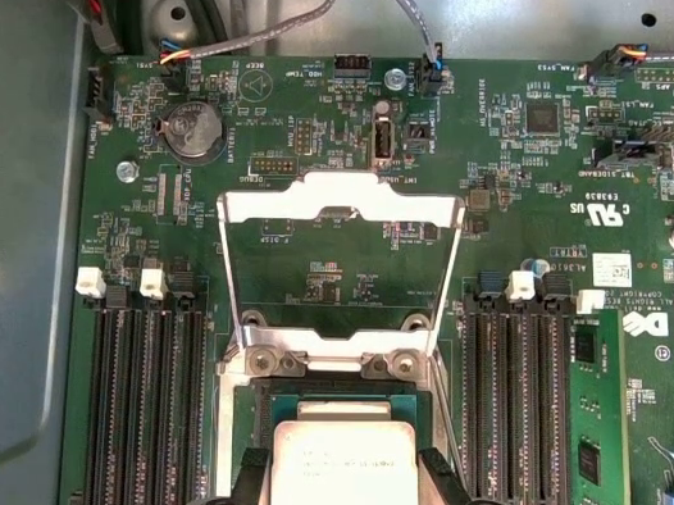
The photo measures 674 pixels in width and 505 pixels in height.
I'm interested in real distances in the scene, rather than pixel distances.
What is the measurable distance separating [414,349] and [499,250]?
0.045 meters

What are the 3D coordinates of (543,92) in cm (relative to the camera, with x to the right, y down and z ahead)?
(7.3, -5.7, 18.3)

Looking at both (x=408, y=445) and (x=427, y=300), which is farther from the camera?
(x=427, y=300)

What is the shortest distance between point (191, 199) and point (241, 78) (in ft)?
0.156

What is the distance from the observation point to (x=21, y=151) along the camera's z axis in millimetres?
145

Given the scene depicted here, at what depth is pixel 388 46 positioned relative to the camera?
19.9 centimetres

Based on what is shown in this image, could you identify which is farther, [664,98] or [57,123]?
[664,98]

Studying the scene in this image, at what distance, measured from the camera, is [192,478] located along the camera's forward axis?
0.163 metres

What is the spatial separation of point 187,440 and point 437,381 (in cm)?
8.5

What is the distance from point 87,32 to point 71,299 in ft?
0.313

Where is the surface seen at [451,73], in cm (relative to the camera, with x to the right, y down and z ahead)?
(4.1, -6.4, 18.4)

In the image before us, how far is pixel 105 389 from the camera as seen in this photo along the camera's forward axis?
16.6 cm

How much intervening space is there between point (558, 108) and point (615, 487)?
0.122m

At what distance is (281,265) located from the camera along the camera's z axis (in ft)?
0.571

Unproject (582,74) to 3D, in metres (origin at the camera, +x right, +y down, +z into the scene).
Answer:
(0.087, -0.063, 0.184)

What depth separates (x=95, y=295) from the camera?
0.157 m

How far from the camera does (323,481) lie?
0.477 feet

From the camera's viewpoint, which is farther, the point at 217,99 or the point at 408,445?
the point at 217,99

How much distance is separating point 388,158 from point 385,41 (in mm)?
62

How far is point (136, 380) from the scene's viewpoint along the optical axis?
0.166 meters

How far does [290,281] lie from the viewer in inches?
6.83
